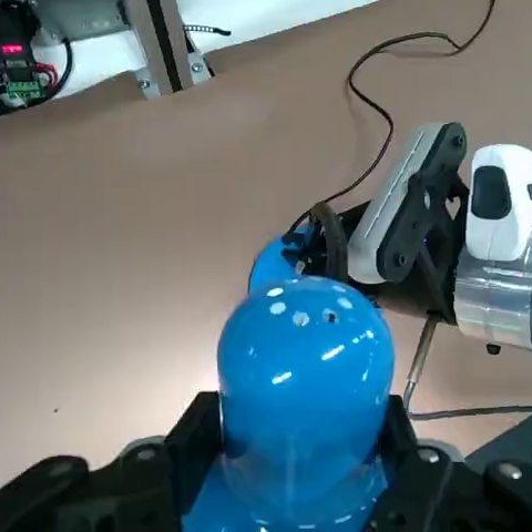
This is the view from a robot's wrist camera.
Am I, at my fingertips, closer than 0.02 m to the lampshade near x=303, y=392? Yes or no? No.
